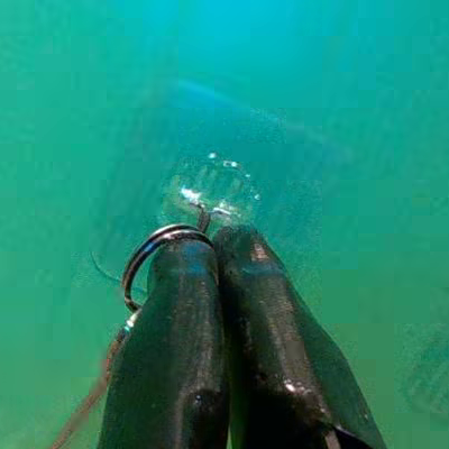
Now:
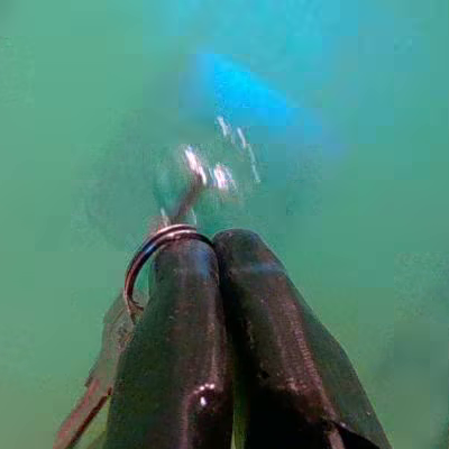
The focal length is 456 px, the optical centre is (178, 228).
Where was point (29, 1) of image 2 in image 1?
out of view
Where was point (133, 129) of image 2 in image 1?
[119, 175]
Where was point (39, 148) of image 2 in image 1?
[28, 212]
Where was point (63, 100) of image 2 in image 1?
[43, 159]
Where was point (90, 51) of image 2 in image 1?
[61, 105]
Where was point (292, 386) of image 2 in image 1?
on the gripper
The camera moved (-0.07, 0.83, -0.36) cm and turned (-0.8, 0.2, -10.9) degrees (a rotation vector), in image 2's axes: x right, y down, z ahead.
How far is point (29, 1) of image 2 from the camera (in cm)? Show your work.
Same point in image 1: out of view, so can't triangulate
Estimated depth ≈ 11.9 cm
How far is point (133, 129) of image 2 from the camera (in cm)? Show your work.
Same point in image 1: (119, 175)
Lens distortion: small
With the camera's turn undone = (119, 175) rotated by (0.8, -0.2, 10.9) degrees = (129, 158)
Parallax in y = 158 − 129 = 29 px
Pixels from centre = 158 − 228 = -70 px
Depth = (focal length × move down − pixels from centre × move ahead) ÷ parallax = (456 × 0.83 − (-70) × (-0.36)) ÷ 29 = (378.48 − 25.2) ÷ 29 = 353.28 ÷ 29 = 12.2 cm
